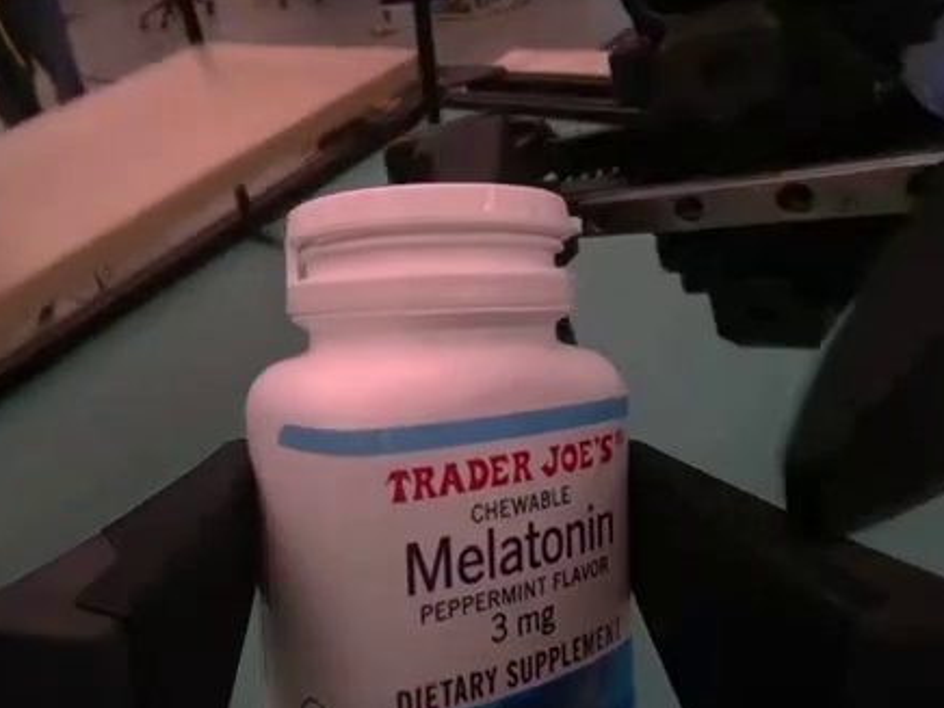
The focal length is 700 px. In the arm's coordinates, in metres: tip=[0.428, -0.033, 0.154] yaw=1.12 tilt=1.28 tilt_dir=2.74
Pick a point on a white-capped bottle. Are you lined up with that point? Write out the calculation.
White-capped bottle: pixel (436, 427)
Where the gripper would land if it went straight down: (441, 477)
Offset right in the picture ≈ 0.001 m
Offset up in the picture ≈ -0.018 m (as if seen from straight overhead; perspective puts the point's pixel above the landing spot)
Picture right, in the arm's axes = (cos(yaw), sin(yaw)) = (cos(1.12), sin(1.12)) = (0.436, 0.900)
Picture up, in the arm's axes = (-sin(yaw), cos(yaw)) = (-0.900, 0.436)
Move = offset right × picture right + offset up × picture up = 0.001 × (0.436, 0.900) + (-0.018) × (-0.900, 0.436) = (0.017, -0.007) m
New position = tip + move = (0.428, -0.033) + (0.017, -0.007) = (0.445, -0.040) m
Length of the move = √(0.017² + (-0.007)²) = 0.018 m
Lined up (within 0.02 m)? 0.018 < 0.02, so yes
